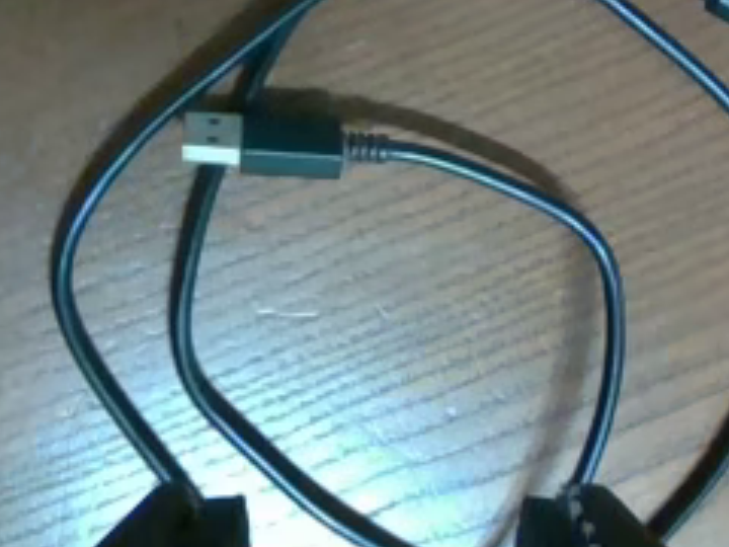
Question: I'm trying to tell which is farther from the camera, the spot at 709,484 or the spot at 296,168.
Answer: spot at 709,484

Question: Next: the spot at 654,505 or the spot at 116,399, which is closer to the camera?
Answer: spot at 116,399

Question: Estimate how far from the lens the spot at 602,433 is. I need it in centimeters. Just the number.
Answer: 24.1

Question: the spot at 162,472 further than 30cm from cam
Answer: No.

